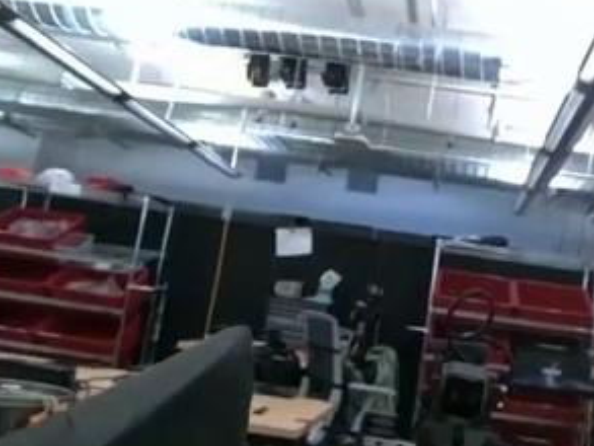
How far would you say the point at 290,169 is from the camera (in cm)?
528.0

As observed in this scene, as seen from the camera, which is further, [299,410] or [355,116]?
[355,116]

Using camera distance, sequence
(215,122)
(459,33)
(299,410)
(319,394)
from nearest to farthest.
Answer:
(299,410) → (319,394) → (459,33) → (215,122)

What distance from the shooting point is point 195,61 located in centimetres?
501.5

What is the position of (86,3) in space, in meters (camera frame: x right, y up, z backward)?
(-1.238, 1.327, -4.365)

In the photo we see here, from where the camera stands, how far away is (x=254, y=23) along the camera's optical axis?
4187 mm

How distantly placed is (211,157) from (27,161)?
1.413m

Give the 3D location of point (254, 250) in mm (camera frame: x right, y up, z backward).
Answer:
(-272, -191, -4681)

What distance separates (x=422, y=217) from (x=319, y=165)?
0.936m

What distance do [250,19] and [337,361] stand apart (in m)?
2.200

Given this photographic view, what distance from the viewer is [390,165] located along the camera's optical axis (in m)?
5.111

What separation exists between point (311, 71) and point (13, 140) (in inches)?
97.65

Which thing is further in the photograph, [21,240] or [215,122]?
[215,122]

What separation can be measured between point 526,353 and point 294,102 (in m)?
2.468

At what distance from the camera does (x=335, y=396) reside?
307.6 cm

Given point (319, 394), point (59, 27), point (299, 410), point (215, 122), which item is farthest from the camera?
point (215, 122)

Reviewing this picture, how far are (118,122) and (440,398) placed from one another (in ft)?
17.065

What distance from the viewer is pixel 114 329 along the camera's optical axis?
4.511 metres

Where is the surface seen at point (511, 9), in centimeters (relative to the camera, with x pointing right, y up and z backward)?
(119.4, 120.4, -356.0)

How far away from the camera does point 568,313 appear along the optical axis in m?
3.895

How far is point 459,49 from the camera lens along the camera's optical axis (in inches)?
152.77

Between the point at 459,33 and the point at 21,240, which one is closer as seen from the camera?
the point at 459,33

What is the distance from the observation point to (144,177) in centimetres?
544.4
